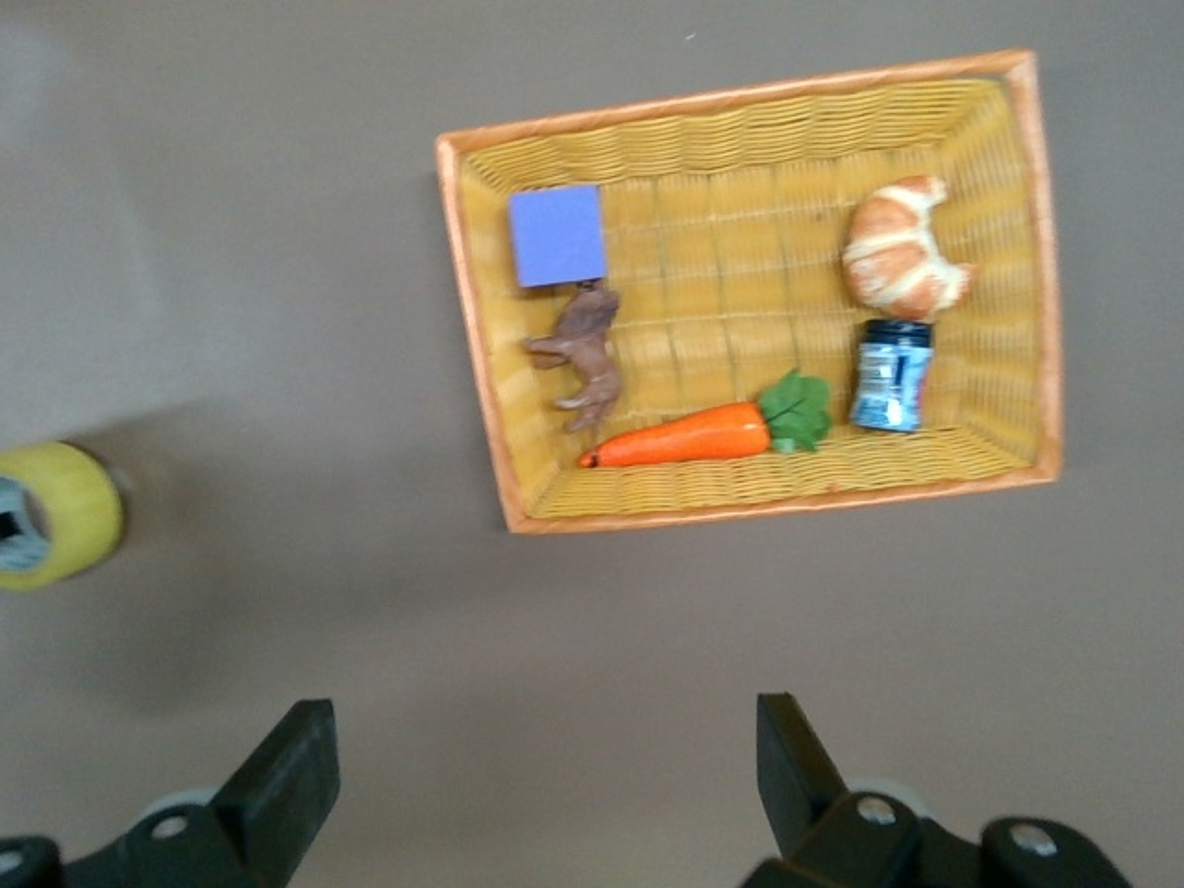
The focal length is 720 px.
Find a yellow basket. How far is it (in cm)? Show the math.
Position in the image: (1036, 278)
Opposite edges: (470, 344), (1055, 262)
Size in pixels = √((1055 - 470)² + (344 - 262)²) = 591 px
Actual size ≈ 39.6 cm
Depth = focal length · actual size / size in pixels = 720 · 39.6 / 591 = 48.2 cm
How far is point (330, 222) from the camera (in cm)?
55.7
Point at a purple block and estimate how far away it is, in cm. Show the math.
Position in the image: (557, 234)
Opposite edges: (552, 187), (563, 283)
Size in pixels = √((563 - 552)² + (283 - 187)²) = 97 px
Actual size ≈ 6.2 cm
Depth = focal length · actual size / size in pixels = 720 · 6.2 / 97 = 46.0 cm
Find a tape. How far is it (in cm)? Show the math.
Position in the image: (54, 513)
Opposite edges: (62, 443), (62, 578)
Size in pixels = 578 - 443 = 135 px
Actual size ≈ 11.0 cm
Depth = focal length · actual size / size in pixels = 720 · 11.0 / 135 = 58.7 cm
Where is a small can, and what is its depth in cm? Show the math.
Position in the image: (892, 376)
Opposite edges: (886, 429), (899, 323)
Size in pixels = √((899 - 886)² + (429 - 323)²) = 107 px
Actual size ≈ 7.6 cm
Depth = focal length · actual size / size in pixels = 720 · 7.6 / 107 = 51.1 cm
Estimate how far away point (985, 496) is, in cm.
55.6
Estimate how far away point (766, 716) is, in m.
0.141
